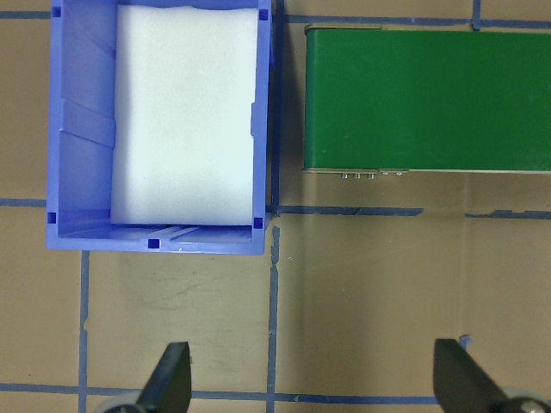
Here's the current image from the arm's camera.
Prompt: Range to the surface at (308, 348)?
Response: 50.4 cm.

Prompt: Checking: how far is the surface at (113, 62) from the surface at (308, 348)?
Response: 42.3 cm.

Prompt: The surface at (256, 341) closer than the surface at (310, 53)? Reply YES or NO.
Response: NO.

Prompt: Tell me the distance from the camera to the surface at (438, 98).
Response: 42.3 cm.

